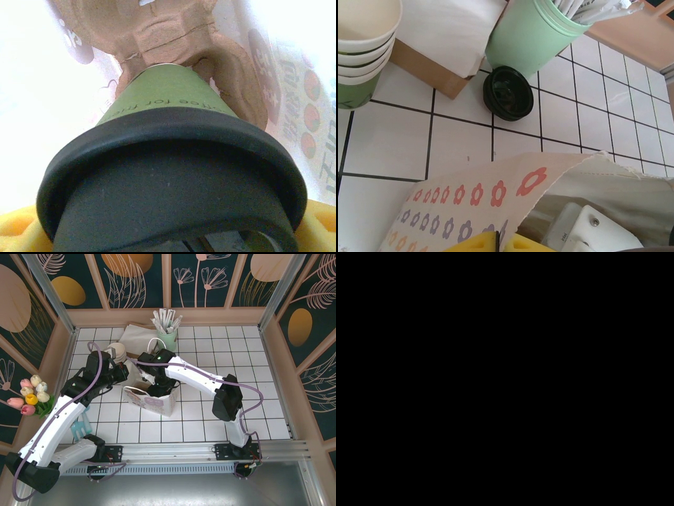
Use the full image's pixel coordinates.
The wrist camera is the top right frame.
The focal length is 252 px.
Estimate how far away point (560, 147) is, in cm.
47.3
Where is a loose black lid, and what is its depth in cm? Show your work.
Position in the image: (507, 93)
Edges: (487, 76), (529, 112)
Span in the image = √((529 - 487)² + (112 - 76)²) = 55 px
Physical span ≈ 8.9 cm
Distance from the camera = focal length · physical span / span in the image = 252 · 8.9 / 55 = 40.8 cm
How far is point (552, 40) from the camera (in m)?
0.356
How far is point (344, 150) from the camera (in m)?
0.297
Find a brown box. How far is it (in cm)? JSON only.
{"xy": [447, 32], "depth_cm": 36.0}
